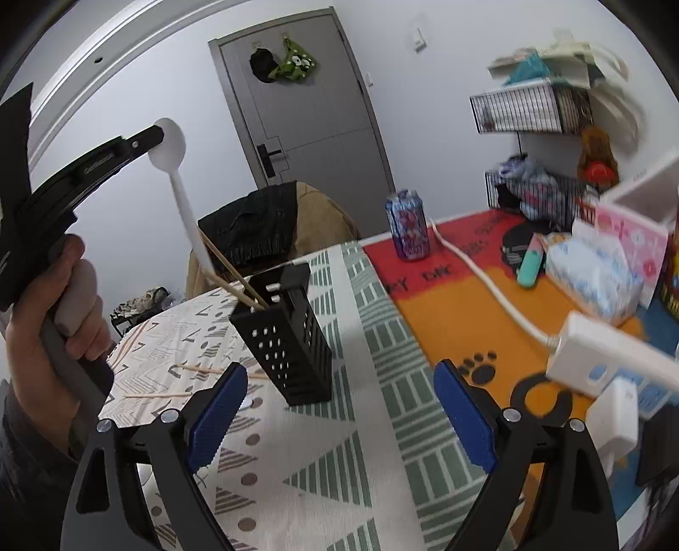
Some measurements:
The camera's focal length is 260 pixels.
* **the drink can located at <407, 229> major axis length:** 121 millimeters
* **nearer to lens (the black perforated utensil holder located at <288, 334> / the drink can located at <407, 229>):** the black perforated utensil holder
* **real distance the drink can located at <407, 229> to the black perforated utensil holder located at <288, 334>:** 292 millimeters
